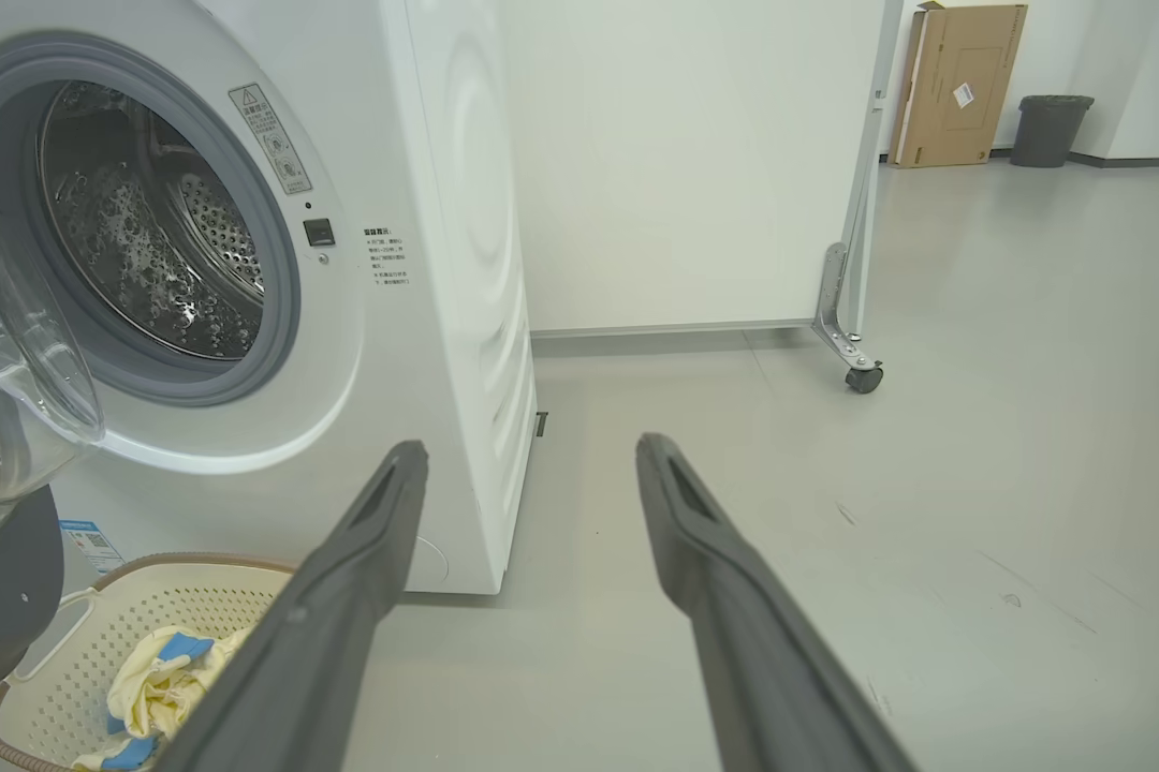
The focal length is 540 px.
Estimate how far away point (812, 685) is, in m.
0.066
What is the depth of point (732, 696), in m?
0.070
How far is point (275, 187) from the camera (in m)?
0.417
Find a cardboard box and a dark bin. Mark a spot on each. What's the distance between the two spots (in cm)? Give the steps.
Cardboard box: at (966, 39), depth ≈ 223.8 cm
Dark bin: at (1052, 114), depth ≈ 228.3 cm
Difference in the image plane ≈ 53.1 cm
Depth difference = 228.3 - 223.8 = 4.5 cm
Distance = sqrt(difference in the image plane^2 + depth difference^2) = sqrt(53.1^2 + 4.5^2) = 53.3 cm
